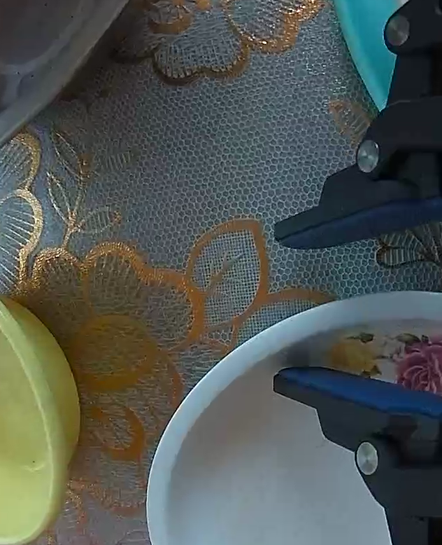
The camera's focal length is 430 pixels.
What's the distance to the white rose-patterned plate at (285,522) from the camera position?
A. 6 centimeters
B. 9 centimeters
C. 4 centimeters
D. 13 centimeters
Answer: D.
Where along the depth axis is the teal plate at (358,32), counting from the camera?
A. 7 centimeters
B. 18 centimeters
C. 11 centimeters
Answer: C.
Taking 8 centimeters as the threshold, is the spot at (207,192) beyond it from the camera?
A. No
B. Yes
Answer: B.
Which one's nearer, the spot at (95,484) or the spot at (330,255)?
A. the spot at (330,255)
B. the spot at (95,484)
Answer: A.
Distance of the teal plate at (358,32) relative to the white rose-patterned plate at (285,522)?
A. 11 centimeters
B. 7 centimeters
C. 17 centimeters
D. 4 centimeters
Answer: C.
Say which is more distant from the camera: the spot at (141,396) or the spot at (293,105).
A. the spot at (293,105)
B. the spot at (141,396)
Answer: B.
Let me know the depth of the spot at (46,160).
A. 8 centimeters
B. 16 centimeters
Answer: B.
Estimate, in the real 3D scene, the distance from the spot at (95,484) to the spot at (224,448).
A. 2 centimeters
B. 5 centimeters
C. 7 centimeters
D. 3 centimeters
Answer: C.
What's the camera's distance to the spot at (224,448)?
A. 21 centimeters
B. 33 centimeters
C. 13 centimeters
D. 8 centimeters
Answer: C.
